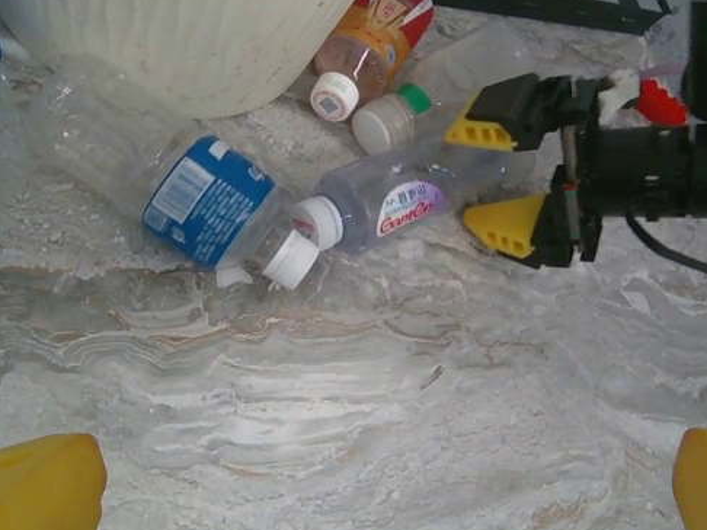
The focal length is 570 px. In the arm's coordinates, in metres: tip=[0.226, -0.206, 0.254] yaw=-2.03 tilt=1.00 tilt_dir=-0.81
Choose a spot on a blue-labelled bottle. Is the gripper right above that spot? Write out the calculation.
Blue-labelled bottle: pixel (204, 201)
Spot straight below the gripper: (159, 511)
Gap right in the image ≈ -0.011 m (measured in the arm's xy plane; from this camera angle, the point appears right of the landing spot)
Gap up in the image ≈ 0.140 m
Image right, in the arm's axes = (cos(yaw), sin(yaw)) = (cos(-2.03), sin(-2.03)) = (-0.443, -0.896)
Image up, in the arm's axes = (-sin(yaw), cos(yaw)) = (0.896, -0.443)
Move = gap right · image right + gap up · image up = -0.011 · (-0.443, -0.896) + 0.140 · (0.896, -0.443) = (0.130, -0.052) m
New position = tip + move = (0.226, -0.206) + (0.130, -0.052) = (0.356, -0.258) m
Distance to move = √(0.130² + (-0.052)²) = 0.140 m
Lined up (within 0.02 m)? 0.140 ≥ 0.02, so no
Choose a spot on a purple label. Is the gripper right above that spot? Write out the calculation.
Purple label: pixel (393, 203)
Spot straight below the gripper: (159, 511)
Gap right in the image ≈ 0.101 m
Gap up in the image ≈ 0.174 m
Image right, in the arm's axes = (cos(yaw), sin(yaw)) = (cos(-2.03), sin(-2.03)) = (-0.443, -0.896)
Image up, in the arm's axes = (-sin(yaw), cos(yaw)) = (0.896, -0.443)
Move = gap right · image right + gap up · image up = 0.101 · (-0.443, -0.896) + 0.174 · (0.896, -0.443) = (0.111, -0.168) m
New position = tip + move = (0.226, -0.206) + (0.111, -0.168) = (0.337, -0.374) m
Distance to move = √(0.111² + (-0.168)²) = 0.201 m
Lined up (within 0.02 m)? 0.201 ≥ 0.02, so no
